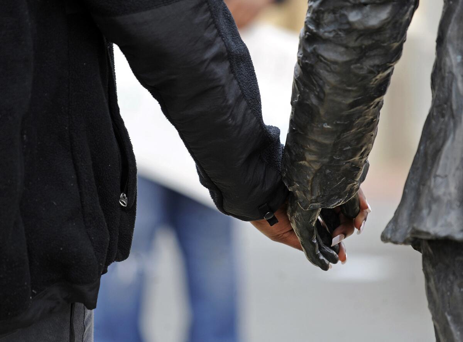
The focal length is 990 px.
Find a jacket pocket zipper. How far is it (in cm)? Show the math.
Pixel: (122, 169)
Edge pixels: (113, 122), (125, 206)
Size in pixels = sqrt((125 - 113)^2 + (206 - 122)^2) = 85 px
True size ≈ 13.5 cm
Depth = focal length * true size / size in pixels = 990 * 13.5 / 85 = 157.2 cm
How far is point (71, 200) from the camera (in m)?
1.446
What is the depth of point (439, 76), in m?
1.393
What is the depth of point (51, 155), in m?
1.440
